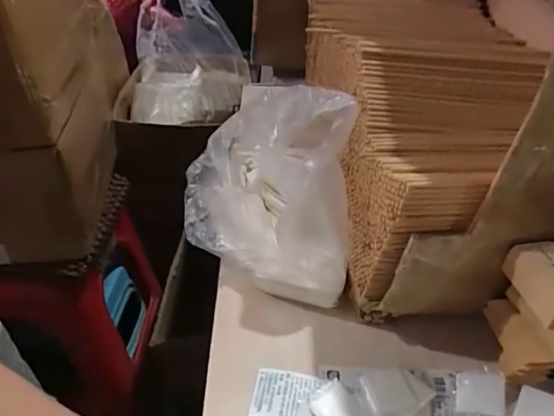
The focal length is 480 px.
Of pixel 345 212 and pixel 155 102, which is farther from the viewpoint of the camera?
pixel 155 102

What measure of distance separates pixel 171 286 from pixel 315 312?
0.507m

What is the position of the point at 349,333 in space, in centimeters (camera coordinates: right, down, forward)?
(7.4, 12.8, 48.0)

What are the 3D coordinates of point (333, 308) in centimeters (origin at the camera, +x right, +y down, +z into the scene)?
(6.0, 10.7, 50.1)

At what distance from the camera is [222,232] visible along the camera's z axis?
1.789 ft

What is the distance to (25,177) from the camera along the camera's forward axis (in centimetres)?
67.0

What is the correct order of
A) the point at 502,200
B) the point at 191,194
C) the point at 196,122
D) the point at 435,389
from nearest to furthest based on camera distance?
the point at 502,200
the point at 435,389
the point at 191,194
the point at 196,122

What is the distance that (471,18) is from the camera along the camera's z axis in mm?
717

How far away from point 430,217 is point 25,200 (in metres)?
0.563

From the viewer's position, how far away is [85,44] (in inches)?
32.76

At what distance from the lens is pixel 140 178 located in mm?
1048

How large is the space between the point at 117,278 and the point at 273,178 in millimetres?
638

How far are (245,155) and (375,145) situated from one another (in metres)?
0.140

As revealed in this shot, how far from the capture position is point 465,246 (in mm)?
399

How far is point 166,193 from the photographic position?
106.5cm

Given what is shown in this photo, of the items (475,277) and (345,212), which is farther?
(345,212)

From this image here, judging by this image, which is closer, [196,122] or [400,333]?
[400,333]

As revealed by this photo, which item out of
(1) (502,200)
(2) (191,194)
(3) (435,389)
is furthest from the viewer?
(2) (191,194)

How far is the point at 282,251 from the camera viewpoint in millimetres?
499

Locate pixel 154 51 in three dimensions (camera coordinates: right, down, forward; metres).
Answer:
(-0.295, -0.374, 1.208)

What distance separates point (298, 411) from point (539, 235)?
0.835 feet

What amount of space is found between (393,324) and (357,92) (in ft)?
0.803

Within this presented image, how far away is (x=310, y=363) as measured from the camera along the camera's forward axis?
455 mm
